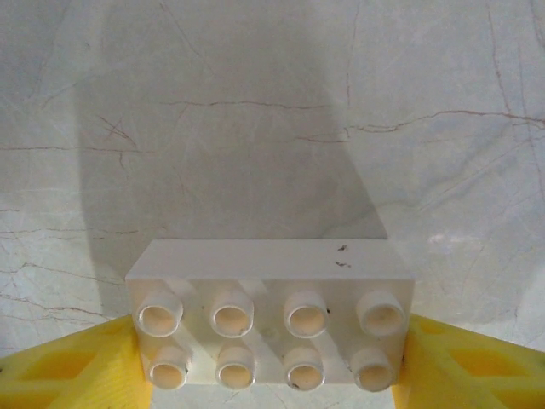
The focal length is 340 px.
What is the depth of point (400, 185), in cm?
8.3
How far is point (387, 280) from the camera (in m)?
0.073
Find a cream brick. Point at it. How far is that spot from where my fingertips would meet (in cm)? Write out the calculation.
Where the fingertips would meet: at (270, 332), depth ≈ 9.3 cm
Cream brick: at (271, 310), depth ≈ 7.6 cm
Ahead = object depth - fingertip depth = 7.6 - 9.3 = -1.7 cm
Right of the fingertips ≈ 0.0 cm
Down from the fingertips ≈ -1.1 cm
Total distance = √(ahead² + right² + down²) = √((-1.7)² + 0.0² + (-1.1)²) = 2.0 cm
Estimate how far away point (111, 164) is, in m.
0.083
